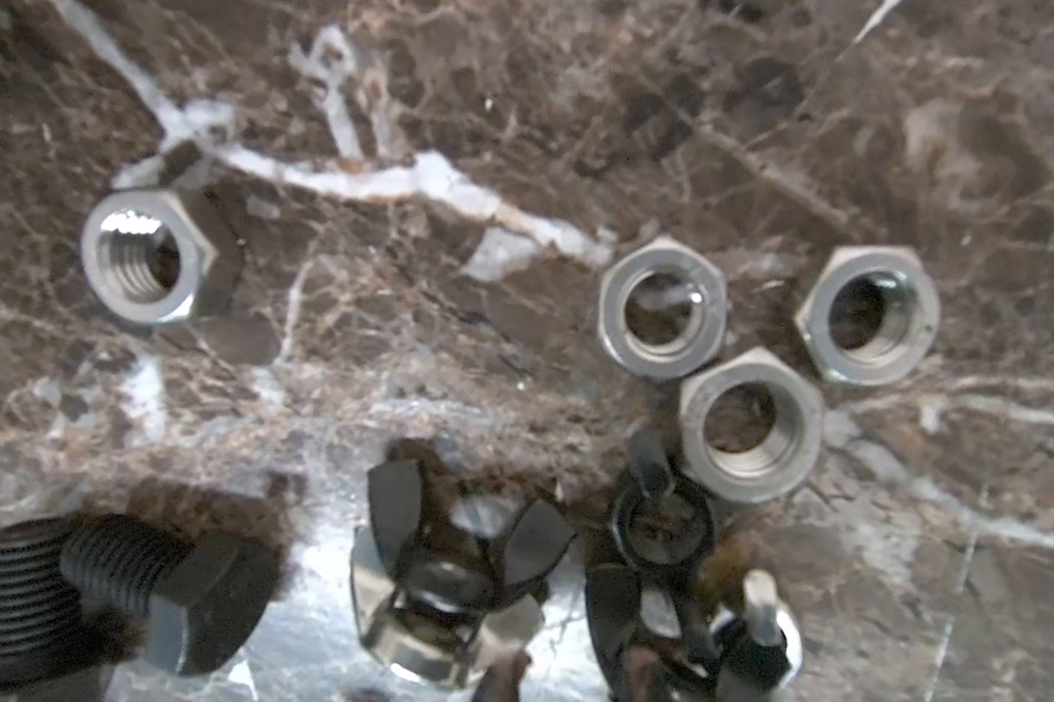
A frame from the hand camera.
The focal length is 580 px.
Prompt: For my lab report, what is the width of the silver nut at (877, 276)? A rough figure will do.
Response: approximately 2cm

